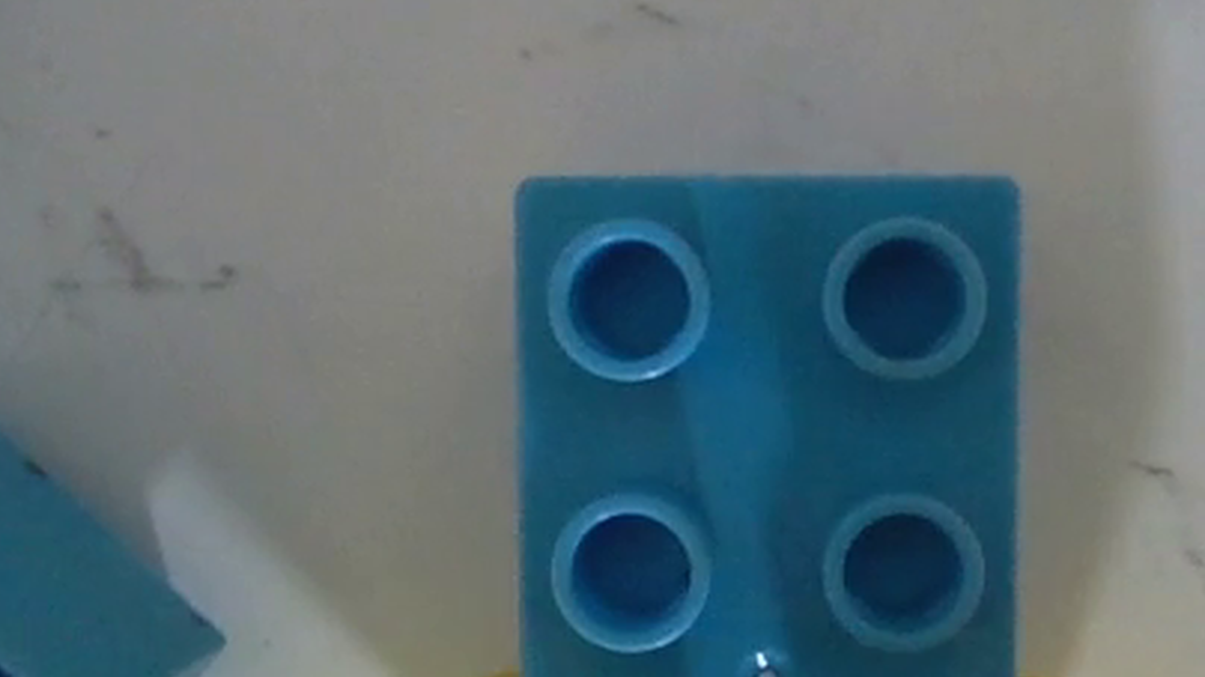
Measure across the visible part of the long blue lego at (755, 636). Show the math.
Actual size ≈ 3.1 cm
Edges: (523, 636), (1012, 636)
Size in the image = 1012 - 523 = 489 px
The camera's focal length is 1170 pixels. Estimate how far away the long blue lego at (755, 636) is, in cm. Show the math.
Distance from the camera = focal length * actual size / size in the image = 1170 * 3.1 / 489 = 7.4 cm
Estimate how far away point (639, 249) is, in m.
0.071
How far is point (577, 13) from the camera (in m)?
0.091
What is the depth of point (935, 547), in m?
0.072
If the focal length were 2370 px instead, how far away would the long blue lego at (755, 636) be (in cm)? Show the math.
Distance from the camera = focal length * actual size / size in the image = 2370 * 3.1 / 489 = 15.0 cm
